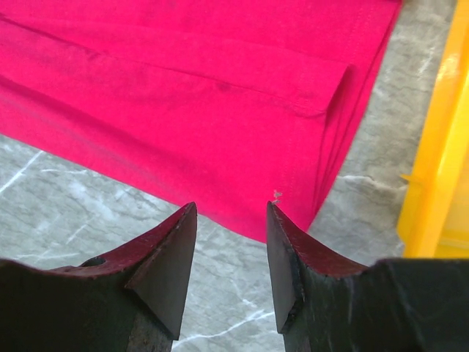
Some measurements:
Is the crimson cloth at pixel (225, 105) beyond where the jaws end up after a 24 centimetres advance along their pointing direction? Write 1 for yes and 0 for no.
0
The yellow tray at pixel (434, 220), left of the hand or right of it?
right
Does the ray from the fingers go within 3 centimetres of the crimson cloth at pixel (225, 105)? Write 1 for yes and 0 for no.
1
